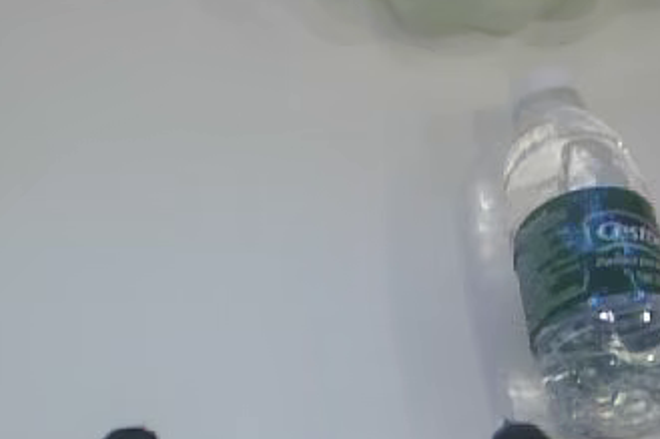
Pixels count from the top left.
(1) For my lab report, what is the width of the bottle seen at 616,345? Use a full sentence.
Solution: Side to side, the width of the bottle seen at 616,345 is about 5.7 cm.
(2) What is the distance between the camera and the green label seen at 590,245? Use a full sentence.
Solution: The distance from the camera to the green label seen at 590,245 is 37.9 cm.
(3) Estimate the distance between the camera and the bottle seen at 616,345. Use a full sentence.
Solution: As far as I can tell, the bottle seen at 616,345 is 35.6 cm from the camera.
